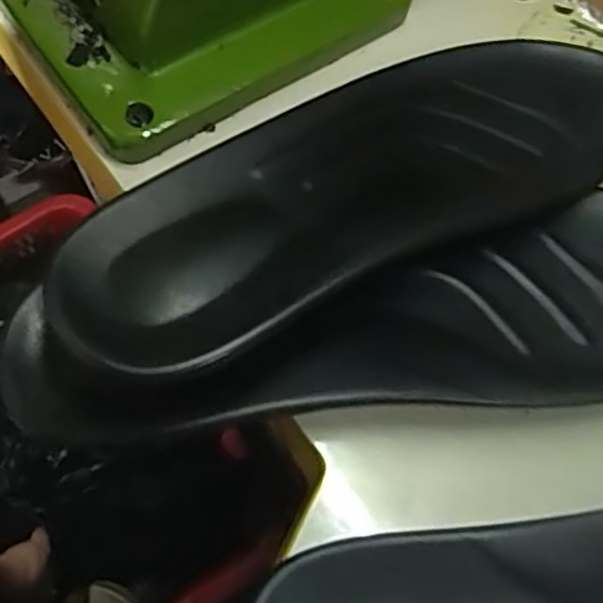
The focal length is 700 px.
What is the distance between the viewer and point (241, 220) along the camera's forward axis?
0.265 metres

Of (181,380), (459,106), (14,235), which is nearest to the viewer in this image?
(181,380)

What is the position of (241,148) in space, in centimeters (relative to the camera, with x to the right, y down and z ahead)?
(-2.5, -6.3, 28.0)

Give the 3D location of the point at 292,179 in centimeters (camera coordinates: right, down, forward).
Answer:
(-0.4, -5.0, 28.1)

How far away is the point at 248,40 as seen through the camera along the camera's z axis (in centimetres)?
32.1

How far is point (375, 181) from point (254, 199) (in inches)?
2.09

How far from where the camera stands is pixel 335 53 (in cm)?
34.2

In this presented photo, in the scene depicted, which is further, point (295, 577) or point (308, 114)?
point (308, 114)

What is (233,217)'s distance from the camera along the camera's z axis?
0.265 meters

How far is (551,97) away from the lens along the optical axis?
332 mm

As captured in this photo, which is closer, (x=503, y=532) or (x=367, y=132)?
(x=503, y=532)

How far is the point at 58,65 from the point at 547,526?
0.878ft

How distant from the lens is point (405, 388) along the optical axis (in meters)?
0.259

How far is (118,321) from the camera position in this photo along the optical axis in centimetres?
23.1

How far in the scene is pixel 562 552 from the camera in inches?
9.80

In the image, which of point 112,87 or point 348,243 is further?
point 112,87

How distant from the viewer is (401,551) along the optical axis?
0.246 metres

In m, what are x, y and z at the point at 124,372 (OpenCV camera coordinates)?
(-0.057, 0.023, 0.226)

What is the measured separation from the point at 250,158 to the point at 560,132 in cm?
14.3

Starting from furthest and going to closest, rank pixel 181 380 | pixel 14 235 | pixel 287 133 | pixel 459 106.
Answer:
1. pixel 14 235
2. pixel 459 106
3. pixel 287 133
4. pixel 181 380

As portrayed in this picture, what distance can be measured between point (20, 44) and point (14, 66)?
0.100 feet

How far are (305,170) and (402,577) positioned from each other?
0.150 metres

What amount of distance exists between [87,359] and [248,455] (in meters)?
0.567
